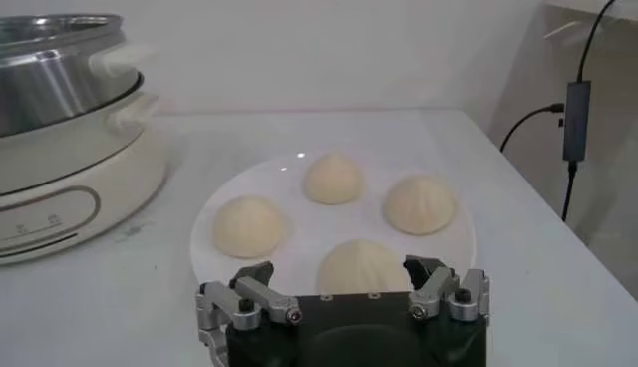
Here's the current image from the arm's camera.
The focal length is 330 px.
In this photo, of the spot at pixel (585, 109) and the spot at pixel (540, 253), the one closer to the camera is the spot at pixel (540, 253).
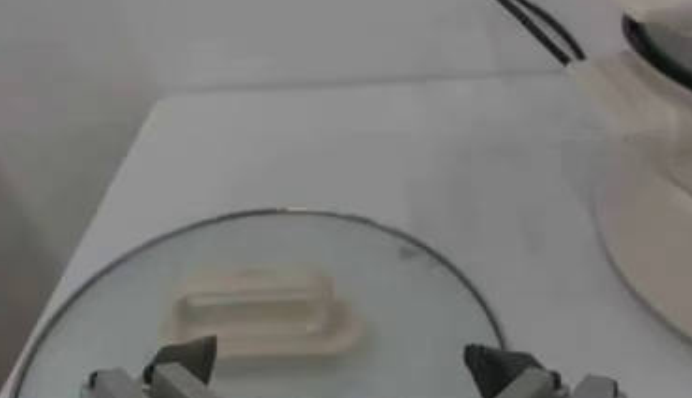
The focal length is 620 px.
In this photo, of the spot at pixel (677, 55) and the spot at pixel (165, 238), the one closer to the camera is the spot at pixel (677, 55).
